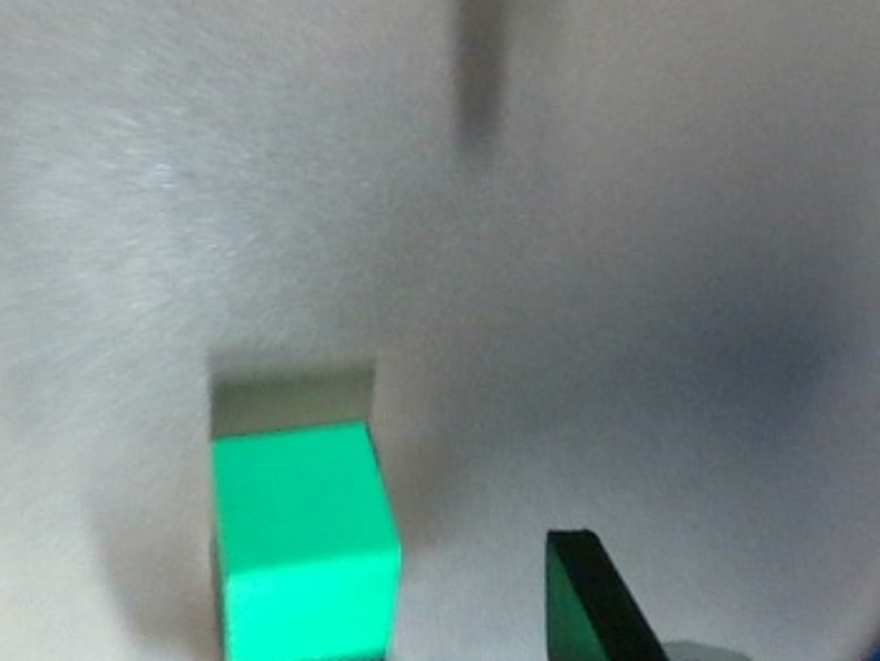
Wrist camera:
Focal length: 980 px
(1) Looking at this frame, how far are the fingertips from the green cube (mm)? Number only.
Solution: 33
